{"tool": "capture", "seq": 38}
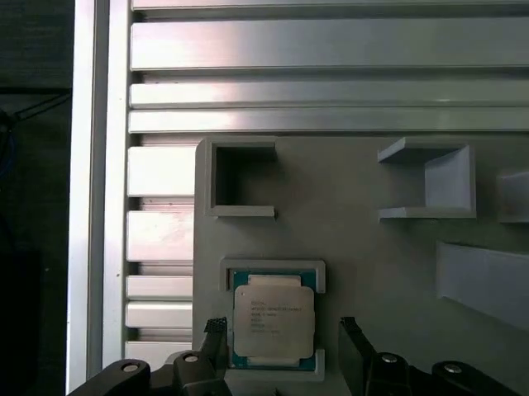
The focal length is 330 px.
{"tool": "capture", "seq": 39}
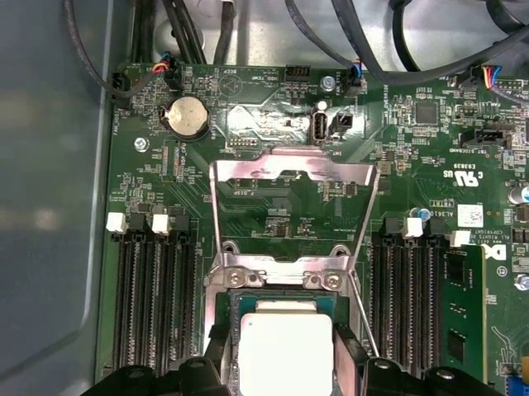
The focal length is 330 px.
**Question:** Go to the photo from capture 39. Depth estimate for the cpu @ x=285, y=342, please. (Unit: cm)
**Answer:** Approximately 14.9 cm.

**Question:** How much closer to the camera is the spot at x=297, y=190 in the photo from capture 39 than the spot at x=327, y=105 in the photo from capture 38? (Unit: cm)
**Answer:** 3.6 cm.

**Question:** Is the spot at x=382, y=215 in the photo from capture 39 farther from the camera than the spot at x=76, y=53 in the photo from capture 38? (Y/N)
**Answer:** N.

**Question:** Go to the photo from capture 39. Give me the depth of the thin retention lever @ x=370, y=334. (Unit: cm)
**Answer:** Approximately 15.7 cm.

